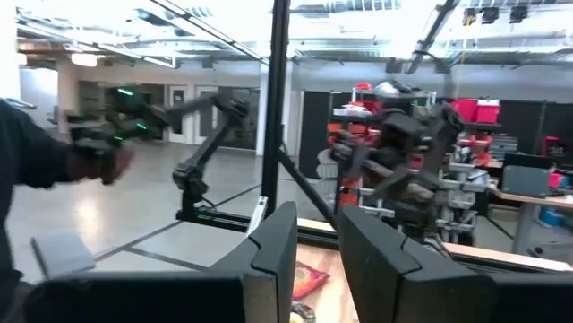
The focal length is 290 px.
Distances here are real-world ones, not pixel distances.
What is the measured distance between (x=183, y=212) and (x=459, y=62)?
485.2 cm

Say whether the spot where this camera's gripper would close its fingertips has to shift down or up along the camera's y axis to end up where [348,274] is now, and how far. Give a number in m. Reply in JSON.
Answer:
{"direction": "down", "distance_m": 0.017}

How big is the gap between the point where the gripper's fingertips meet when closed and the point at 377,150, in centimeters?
39.1

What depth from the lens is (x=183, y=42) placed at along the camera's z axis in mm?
5163

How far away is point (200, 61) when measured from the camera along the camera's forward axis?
530.8 cm

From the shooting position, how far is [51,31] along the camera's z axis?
4.371m

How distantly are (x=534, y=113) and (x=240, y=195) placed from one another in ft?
13.791

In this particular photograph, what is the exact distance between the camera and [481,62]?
14.002 ft

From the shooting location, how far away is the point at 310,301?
0.499 meters

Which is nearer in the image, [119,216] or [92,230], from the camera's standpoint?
[92,230]

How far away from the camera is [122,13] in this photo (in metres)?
4.233

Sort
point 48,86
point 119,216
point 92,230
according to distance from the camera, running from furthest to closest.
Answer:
1. point 48,86
2. point 119,216
3. point 92,230

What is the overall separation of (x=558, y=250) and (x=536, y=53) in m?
2.828

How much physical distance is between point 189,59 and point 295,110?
2183 millimetres

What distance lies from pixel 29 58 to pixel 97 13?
1353 mm

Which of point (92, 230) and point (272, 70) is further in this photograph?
point (92, 230)

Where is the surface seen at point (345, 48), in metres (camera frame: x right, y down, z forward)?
(0.932, -1.860, 4.719)

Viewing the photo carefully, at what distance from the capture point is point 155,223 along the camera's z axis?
115.31 inches

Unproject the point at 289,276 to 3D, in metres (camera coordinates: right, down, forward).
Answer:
(0.000, 0.031, 0.078)

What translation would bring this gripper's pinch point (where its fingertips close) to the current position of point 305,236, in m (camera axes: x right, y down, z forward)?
(0.034, 0.169, 0.630)

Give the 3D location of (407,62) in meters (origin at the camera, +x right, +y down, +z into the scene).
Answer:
(1.912, -1.603, 4.601)

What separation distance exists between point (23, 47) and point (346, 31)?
4.918 metres

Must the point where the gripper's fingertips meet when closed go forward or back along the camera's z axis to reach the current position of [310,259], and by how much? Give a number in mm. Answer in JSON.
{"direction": "forward", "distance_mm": 543}

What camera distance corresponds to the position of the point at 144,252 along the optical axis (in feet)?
7.610

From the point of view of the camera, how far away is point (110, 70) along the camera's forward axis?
5.283 metres

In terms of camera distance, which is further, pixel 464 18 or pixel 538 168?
pixel 464 18

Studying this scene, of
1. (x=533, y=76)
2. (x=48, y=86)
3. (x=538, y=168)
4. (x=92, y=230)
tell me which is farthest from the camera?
(x=48, y=86)
